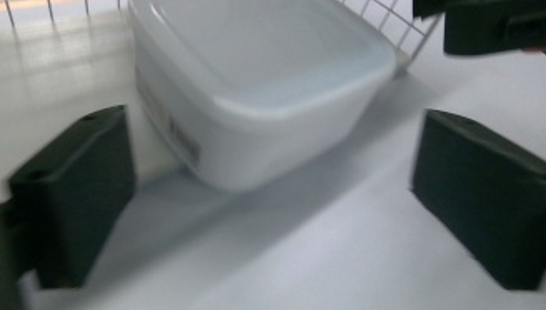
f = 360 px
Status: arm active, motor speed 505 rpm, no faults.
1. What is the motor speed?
505 rpm
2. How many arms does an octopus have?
An octopus has eight arms.
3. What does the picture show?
A blurry close-up of a whitish lidded plastic container beside a wire rack on a pale surface, with dark gripper fingers at the edges.
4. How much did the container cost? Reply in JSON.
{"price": null, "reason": "can't tell from the photo"}
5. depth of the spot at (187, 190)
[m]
0.202 m.
